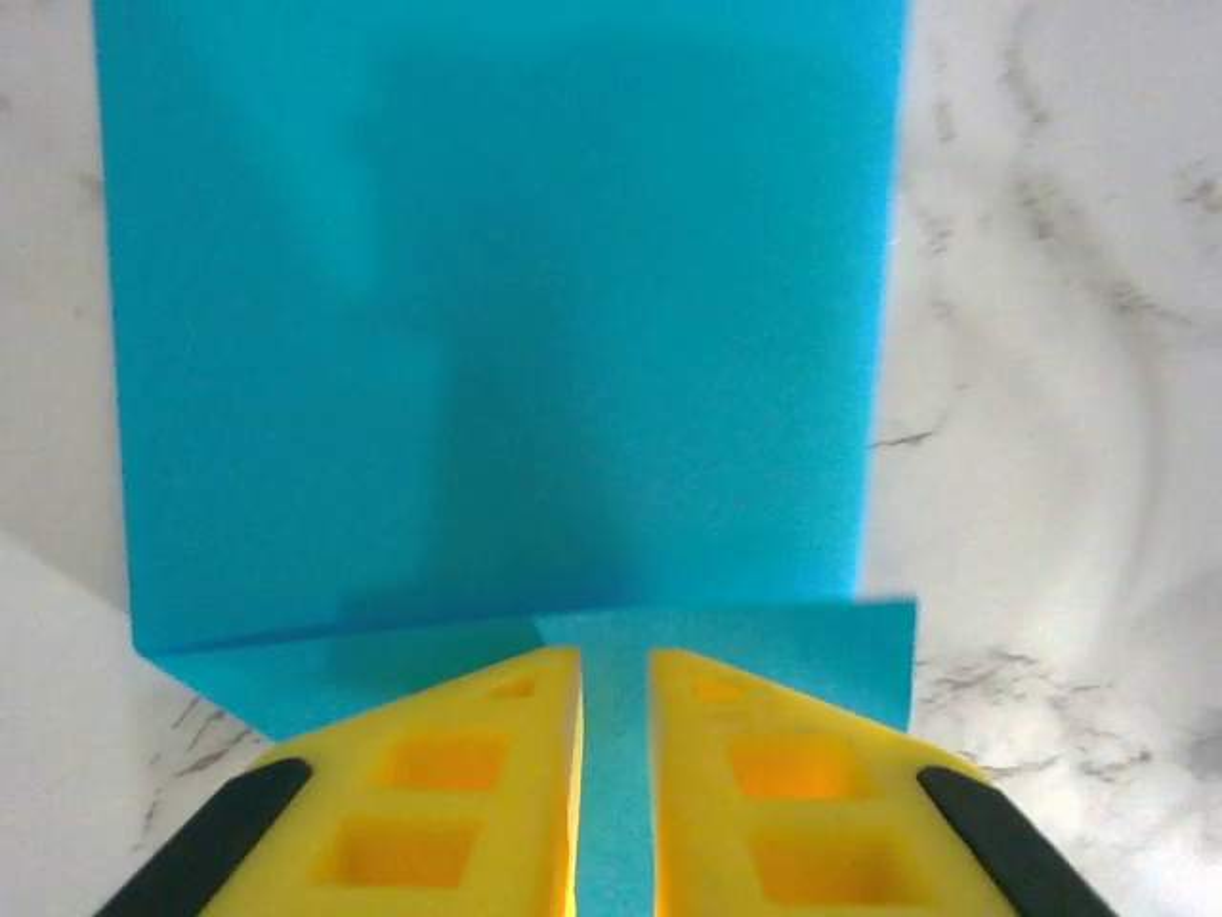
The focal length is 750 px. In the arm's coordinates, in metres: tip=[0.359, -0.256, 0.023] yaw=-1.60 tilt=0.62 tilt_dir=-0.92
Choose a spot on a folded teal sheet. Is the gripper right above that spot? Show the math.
Folded teal sheet: pixel (497, 325)
Where the gripper would land: (584, 662)
Gap right in the image: about -0.012 m
Gap up in the image: about 0.045 m
Image right, in the arm's axes = (cos(yaw), sin(yaw)) = (cos(-1.60), sin(-1.60)) = (-0.029, -1.000)
Image up, in the arm's axes = (-sin(yaw), cos(yaw)) = (1.000, -0.029)
Move = gap right * image right + gap up * image up = -0.012 * (-0.029, -1.000) + 0.045 * (1.000, -0.029) = (0.045, 0.011) m
Goal = tip + move = (0.359, -0.256) + (0.045, 0.011) = (0.404, -0.245) m
Length of the move = sqrt(0.045^2 + 0.011^2) = 0.046 m
Lined up (within 0.02 m)? 0.046 >= 0.02, so no
